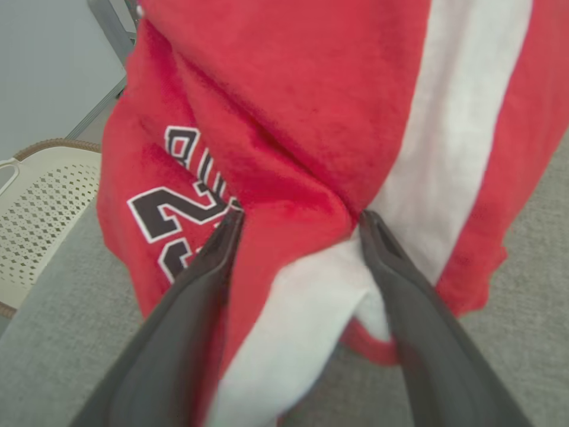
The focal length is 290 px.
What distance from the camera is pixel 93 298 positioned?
11.7 centimetres

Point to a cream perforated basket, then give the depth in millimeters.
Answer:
(15, 213), 449 millimeters

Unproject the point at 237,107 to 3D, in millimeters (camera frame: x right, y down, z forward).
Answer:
(-15, -34, 91)

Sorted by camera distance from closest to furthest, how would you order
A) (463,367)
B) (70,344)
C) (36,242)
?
1. (463,367)
2. (70,344)
3. (36,242)

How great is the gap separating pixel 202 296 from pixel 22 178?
54.2cm

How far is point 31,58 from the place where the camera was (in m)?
0.45

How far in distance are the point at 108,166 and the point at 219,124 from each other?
4.8 cm

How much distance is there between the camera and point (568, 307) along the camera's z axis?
90mm

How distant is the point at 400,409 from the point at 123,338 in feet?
0.31

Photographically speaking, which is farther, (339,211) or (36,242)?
(36,242)

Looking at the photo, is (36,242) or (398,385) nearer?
(398,385)

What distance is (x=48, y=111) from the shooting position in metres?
0.50

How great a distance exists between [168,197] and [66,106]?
58.6 cm

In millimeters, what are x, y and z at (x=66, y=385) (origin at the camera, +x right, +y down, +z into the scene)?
(-76, 60, 101)

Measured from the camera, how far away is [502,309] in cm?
9.2

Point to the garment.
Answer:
[299, 89]

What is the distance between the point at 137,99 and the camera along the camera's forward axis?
0.10 meters

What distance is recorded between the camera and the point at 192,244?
0.10 metres

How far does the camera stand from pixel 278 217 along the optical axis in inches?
3.69
